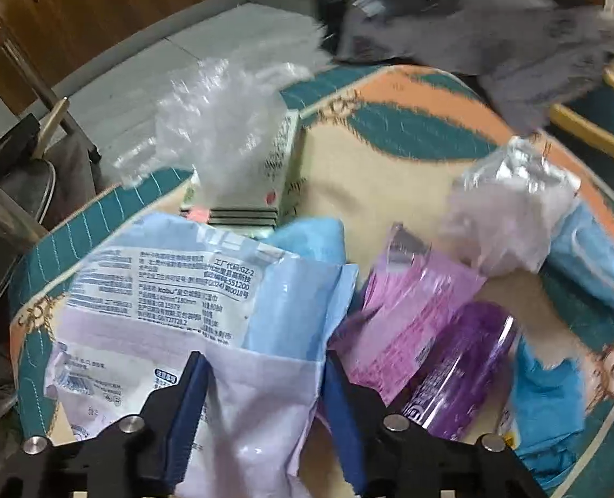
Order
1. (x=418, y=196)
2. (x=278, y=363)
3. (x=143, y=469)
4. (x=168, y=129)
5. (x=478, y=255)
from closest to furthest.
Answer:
(x=143, y=469)
(x=278, y=363)
(x=478, y=255)
(x=168, y=129)
(x=418, y=196)

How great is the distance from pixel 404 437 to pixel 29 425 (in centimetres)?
25.8

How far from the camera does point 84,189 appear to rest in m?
0.485

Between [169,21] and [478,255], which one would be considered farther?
[169,21]

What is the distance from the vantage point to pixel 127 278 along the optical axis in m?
0.124

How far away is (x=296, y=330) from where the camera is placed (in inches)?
4.43

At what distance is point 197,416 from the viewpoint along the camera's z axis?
89 mm

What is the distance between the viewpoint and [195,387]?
9.1 cm

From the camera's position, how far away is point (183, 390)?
8.4cm

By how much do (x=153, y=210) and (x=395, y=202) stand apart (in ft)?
0.601

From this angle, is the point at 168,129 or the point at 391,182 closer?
the point at 168,129

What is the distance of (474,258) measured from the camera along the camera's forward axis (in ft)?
0.535

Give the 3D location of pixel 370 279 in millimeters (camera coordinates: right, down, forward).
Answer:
(30, 14, 154)

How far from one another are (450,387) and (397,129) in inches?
8.06

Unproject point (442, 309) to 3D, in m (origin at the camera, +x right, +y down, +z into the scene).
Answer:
(0.061, 0.026, 0.139)

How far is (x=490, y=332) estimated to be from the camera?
13.4cm

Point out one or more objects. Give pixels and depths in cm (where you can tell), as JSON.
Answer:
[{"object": "purple wrapper", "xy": [465, 375], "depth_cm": 12.4}, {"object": "white wet-wipe packet", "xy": [168, 305], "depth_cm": 12.0}, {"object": "clear plastic bag", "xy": [222, 127]}, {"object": "blue glove", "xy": [546, 402]}, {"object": "pink wrapper", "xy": [417, 299], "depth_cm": 13.7}, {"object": "crumpled clear bag", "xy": [503, 213]}]
